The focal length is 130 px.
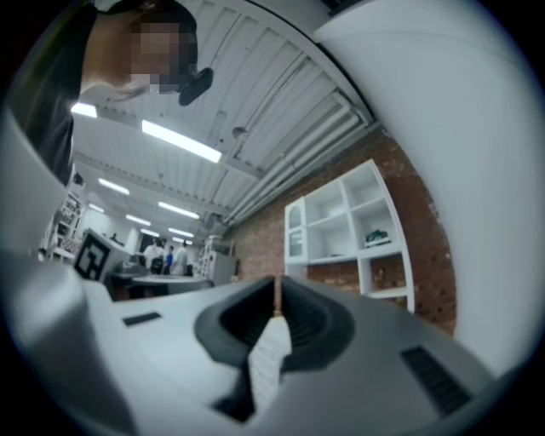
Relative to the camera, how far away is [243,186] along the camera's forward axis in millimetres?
2780

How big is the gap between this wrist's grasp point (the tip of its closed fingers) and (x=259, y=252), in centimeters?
234.1

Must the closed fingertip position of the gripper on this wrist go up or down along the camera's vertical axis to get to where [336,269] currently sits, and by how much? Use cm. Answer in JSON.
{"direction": "down", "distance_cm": 45.6}

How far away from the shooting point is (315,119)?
1418 mm

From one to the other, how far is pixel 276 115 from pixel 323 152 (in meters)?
0.779

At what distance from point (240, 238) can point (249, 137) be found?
246.8 cm

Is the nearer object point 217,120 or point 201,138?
point 217,120

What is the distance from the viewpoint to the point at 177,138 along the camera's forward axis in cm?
127.7

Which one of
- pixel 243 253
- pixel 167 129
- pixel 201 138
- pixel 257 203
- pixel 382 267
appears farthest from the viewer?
pixel 243 253

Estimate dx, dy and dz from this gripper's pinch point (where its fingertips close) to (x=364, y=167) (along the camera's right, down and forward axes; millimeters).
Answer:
(696, -418, 727)

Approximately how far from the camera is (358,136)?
124.1cm

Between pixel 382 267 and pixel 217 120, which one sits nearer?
pixel 382 267

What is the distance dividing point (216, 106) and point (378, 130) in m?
1.974

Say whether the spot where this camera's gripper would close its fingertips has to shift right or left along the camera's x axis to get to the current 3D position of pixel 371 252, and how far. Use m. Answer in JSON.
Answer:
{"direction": "right", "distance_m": 0.582}

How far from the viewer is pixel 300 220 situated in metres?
1.273

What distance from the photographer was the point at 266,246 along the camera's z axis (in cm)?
218.2

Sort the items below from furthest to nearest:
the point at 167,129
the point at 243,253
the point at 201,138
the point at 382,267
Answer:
the point at 243,253, the point at 201,138, the point at 167,129, the point at 382,267

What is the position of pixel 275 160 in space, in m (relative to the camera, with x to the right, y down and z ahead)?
(0.011, -0.939, 2.115)

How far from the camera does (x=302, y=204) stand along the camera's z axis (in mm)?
1269

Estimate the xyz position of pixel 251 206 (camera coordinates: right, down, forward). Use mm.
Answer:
(-505, -185, 2767)

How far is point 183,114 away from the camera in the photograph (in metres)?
1.312

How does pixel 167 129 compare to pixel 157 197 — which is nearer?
pixel 167 129

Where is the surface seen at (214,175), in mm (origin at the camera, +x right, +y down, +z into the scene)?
(-1285, -830, 2516)

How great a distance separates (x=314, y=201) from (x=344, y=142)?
875 millimetres

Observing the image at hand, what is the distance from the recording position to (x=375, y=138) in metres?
1.066

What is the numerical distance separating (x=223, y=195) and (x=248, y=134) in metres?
1.861

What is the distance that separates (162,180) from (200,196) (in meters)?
1.108
